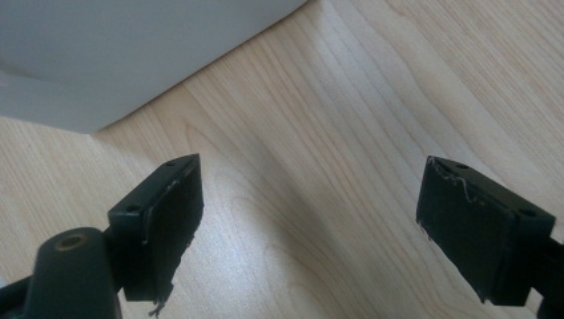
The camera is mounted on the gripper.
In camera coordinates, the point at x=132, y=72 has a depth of 4.9 inches.
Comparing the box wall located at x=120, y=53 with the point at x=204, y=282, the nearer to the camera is the box wall located at x=120, y=53.
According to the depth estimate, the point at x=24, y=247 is 6.0 inches from the camera.
